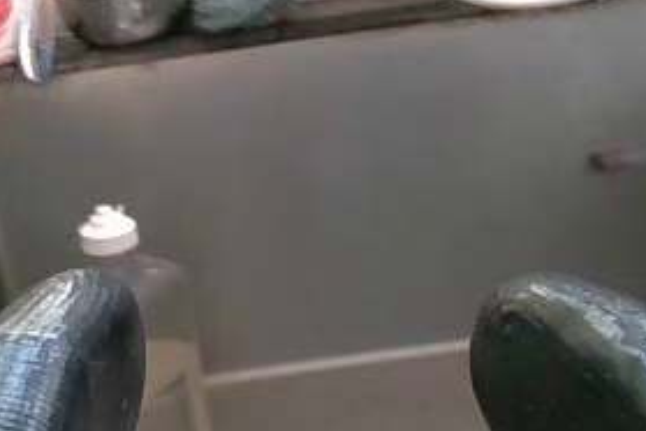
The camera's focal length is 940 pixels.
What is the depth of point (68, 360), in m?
0.073
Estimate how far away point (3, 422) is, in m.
0.065
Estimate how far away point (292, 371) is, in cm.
60.8
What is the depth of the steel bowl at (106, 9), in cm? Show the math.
True size ≈ 7.3 cm
Edge pixels: (60, 14), (189, 2)
Apparent size = √((189 - 60)² + (14 - 2)²) = 130 px
Distance = focal length × true size / apparent size = 940 × 7.3 / 130 = 52.8 cm
